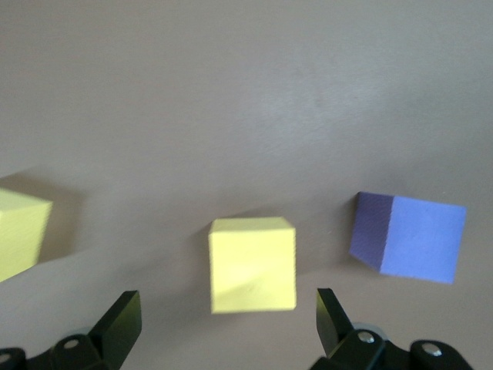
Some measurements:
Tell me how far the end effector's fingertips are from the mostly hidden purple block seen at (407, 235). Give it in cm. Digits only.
14.4
